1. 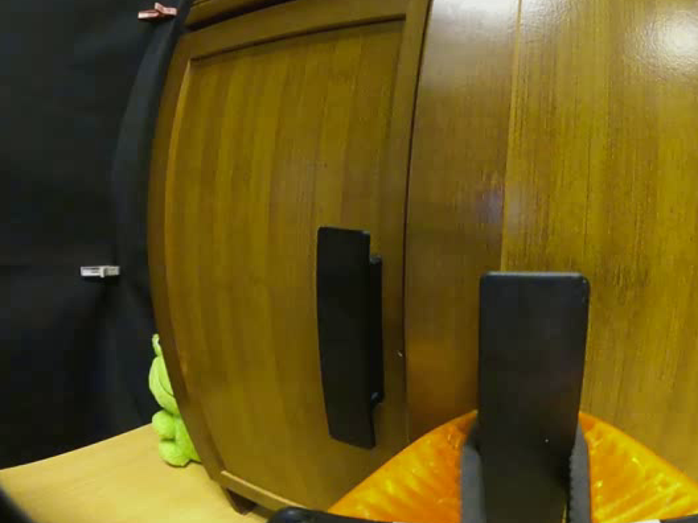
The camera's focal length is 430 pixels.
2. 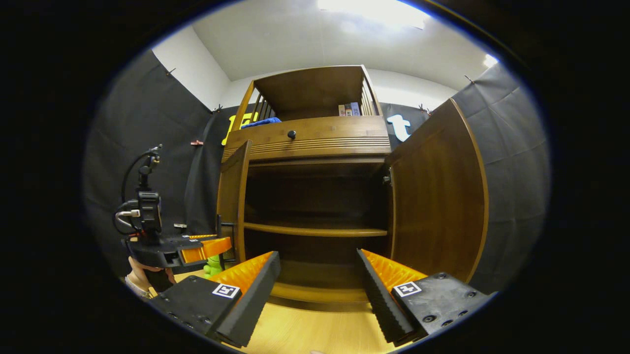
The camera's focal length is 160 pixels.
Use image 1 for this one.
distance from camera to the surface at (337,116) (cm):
17.9
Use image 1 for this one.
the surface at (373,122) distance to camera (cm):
17.2
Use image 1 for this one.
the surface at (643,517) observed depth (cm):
6.4
